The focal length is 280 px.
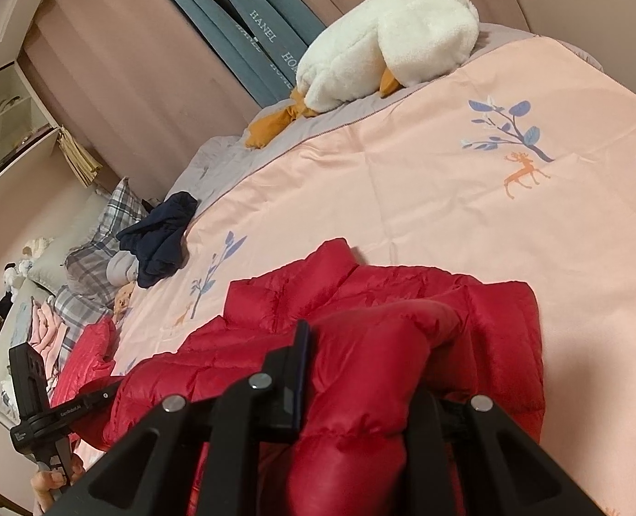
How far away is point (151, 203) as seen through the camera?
146.5cm

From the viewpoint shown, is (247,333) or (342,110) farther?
(342,110)

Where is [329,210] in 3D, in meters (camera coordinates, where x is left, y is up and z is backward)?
(-0.018, 0.073, -0.433)

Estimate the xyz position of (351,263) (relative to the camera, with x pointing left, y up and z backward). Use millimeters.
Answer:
(-32, -6, -275)

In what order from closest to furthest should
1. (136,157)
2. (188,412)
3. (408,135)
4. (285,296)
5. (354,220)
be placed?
(188,412) < (285,296) < (354,220) < (408,135) < (136,157)

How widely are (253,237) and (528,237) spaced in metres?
0.47

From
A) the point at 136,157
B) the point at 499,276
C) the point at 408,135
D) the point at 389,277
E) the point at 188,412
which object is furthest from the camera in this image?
the point at 136,157

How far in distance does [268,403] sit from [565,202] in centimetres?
28.5

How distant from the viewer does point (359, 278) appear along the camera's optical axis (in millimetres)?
256

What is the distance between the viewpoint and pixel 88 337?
67.6 cm

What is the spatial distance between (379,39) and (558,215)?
45.9cm

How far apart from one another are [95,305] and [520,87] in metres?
1.46

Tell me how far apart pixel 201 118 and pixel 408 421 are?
4.864ft

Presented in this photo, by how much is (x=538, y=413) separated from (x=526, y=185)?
0.23 metres

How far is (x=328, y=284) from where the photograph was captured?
0.883 ft

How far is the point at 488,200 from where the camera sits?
252 millimetres

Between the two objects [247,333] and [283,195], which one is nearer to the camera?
[247,333]

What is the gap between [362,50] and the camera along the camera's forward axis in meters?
0.47

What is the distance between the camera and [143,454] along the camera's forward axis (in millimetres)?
48

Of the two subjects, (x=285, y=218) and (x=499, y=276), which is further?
(x=285, y=218)

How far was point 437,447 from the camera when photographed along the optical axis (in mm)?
53

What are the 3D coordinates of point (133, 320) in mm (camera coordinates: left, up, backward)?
(558, -189, -710)

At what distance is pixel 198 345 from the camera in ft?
1.13
